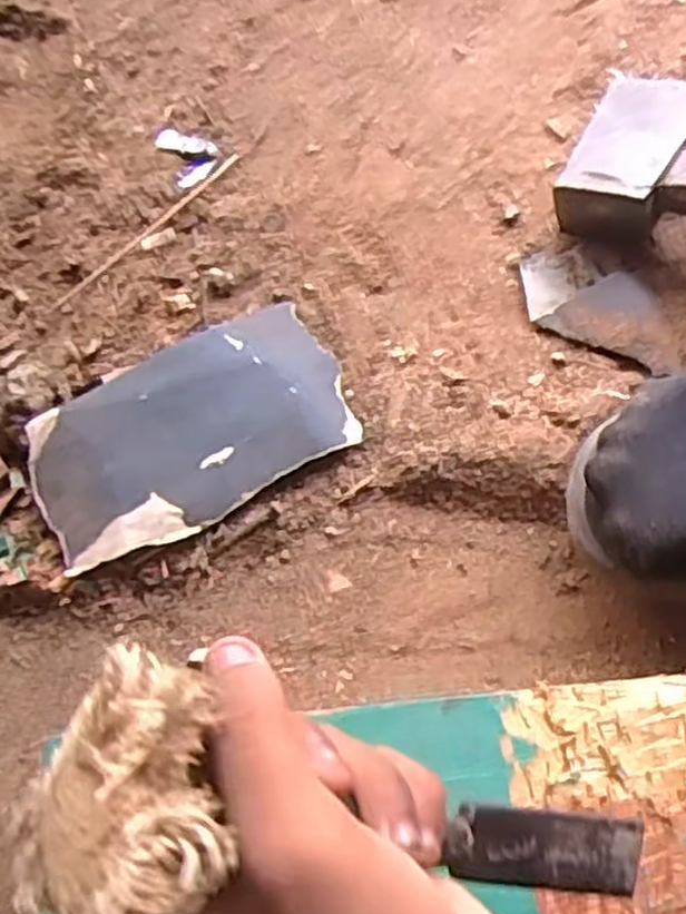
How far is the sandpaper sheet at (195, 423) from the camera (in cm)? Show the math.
Edge pixels: (41, 516), (334, 358)
Real size: about 17.2 cm
Size in the image = sqrt((334 - 41)^2 + (516 - 358)^2) = 333 px
Focal length: about 840 px
Depth = focal length * real size / size in the image = 840 * 17.2 / 333 = 43.4 cm
